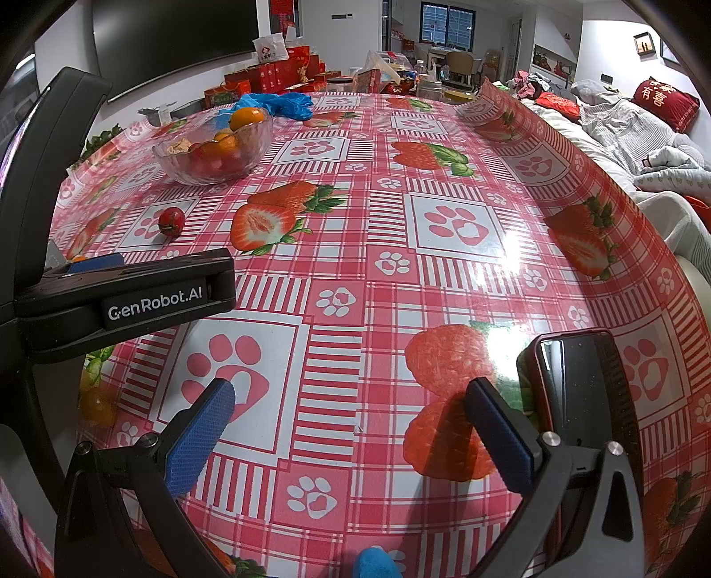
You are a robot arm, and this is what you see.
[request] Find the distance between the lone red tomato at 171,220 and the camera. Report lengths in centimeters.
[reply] 16.7 centimeters.
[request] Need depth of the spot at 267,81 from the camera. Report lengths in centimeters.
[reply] 156.3 centimeters.
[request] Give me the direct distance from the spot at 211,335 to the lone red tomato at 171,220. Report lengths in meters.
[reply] 0.106 meters.
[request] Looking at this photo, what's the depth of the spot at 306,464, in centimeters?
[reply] 9.6 centimeters.
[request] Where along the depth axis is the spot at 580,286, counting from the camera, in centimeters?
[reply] 14.7 centimeters.
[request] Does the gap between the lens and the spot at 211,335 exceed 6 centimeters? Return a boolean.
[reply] True
